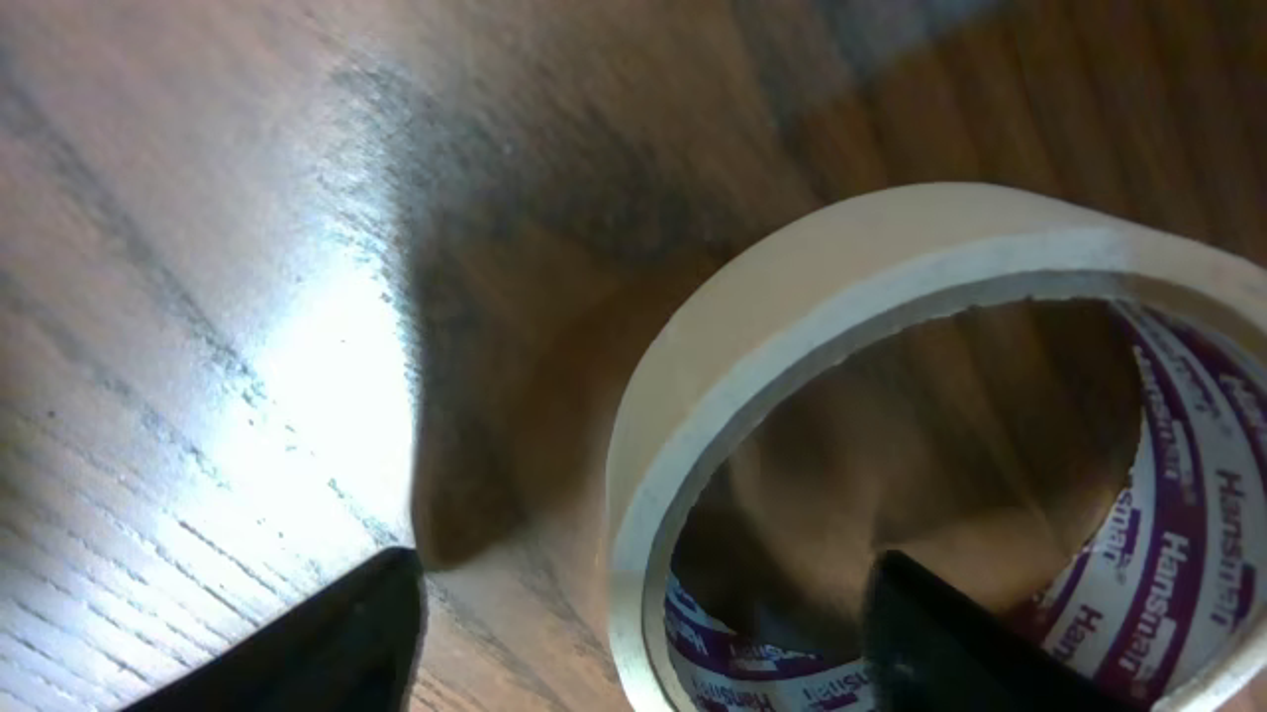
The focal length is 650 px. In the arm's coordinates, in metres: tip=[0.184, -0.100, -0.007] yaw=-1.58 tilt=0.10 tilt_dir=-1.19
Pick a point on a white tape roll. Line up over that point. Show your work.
White tape roll: pixel (913, 254)
Spot straight below the gripper: (633, 584)
Error right in the image: about 0.025 m
Error up in the image: about 0.054 m
Image right, in the arm's axes = (cos(yaw), sin(yaw)) = (cos(-1.58), sin(-1.58)) = (-0.009, -1.000)
Image up, in the arm's axes = (-sin(yaw), cos(yaw)) = (1.000, -0.009)
Move = error right * image right + error up * image up = 0.025 * (-0.009, -1.000) + 0.054 * (1.000, -0.009) = (0.054, -0.025) m
Goal = tip + move = (0.184, -0.100) + (0.054, -0.025) = (0.238, -0.125) m
Length of the move = sqrt(0.054^2 + (-0.025)^2) = 0.060 m
Lined up before moving (within 0.02 m)? 0.060 >= 0.02, so no
